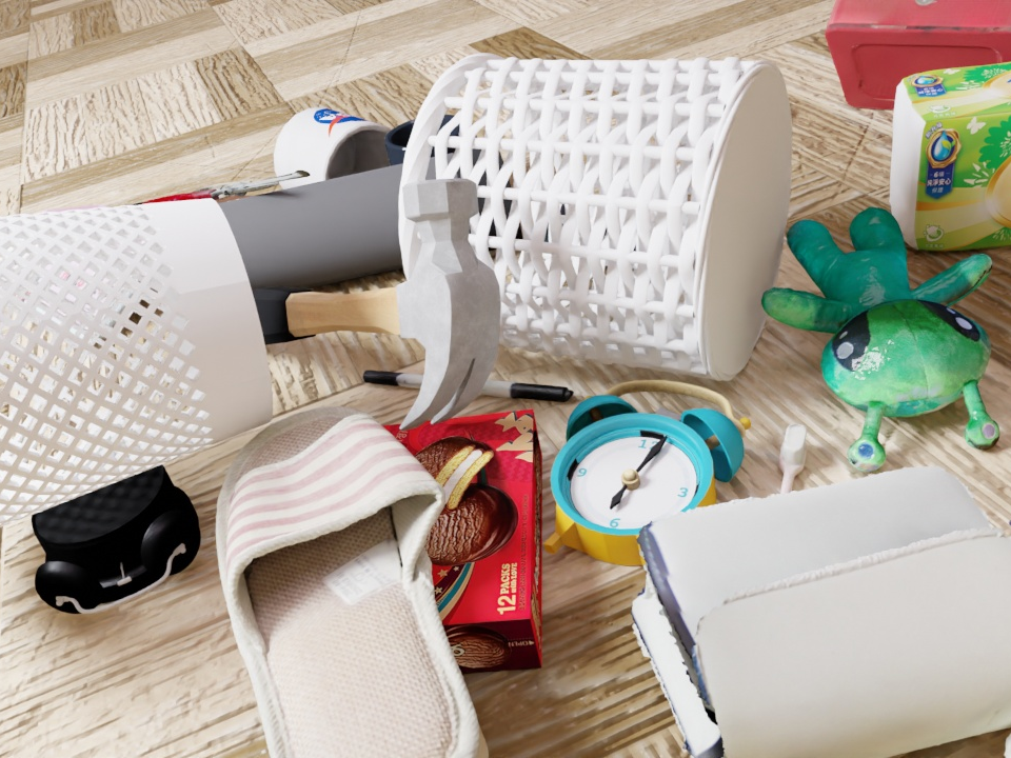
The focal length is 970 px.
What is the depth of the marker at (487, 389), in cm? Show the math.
Opposite edges: (362, 377), (573, 396)
Actual size across the view: about 14.0 cm
Apparent size = sqrt((573 - 362)^2 + (396 - 377)^2) = 212 px
Depth = focal length * actual size / apparent size = 970 * 14.0 / 212 = 64.1 cm
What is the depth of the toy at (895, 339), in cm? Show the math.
Opposite edges: (876, 207), (876, 471)
Actual size across the view: about 15.4 cm
Apparent size = 471 - 207 = 264 px
Depth = focal length * actual size / apparent size = 970 * 15.4 / 264 = 56.6 cm
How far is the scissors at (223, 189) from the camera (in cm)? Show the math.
Opposite edges: (137, 203), (308, 173)
Actual size across the view: about 14.7 cm
Apparent size = sqrt((308 - 137)^2 + (203 - 173)^2) = 174 px
Depth = focal length * actual size / apparent size = 970 * 14.7 / 174 = 81.9 cm
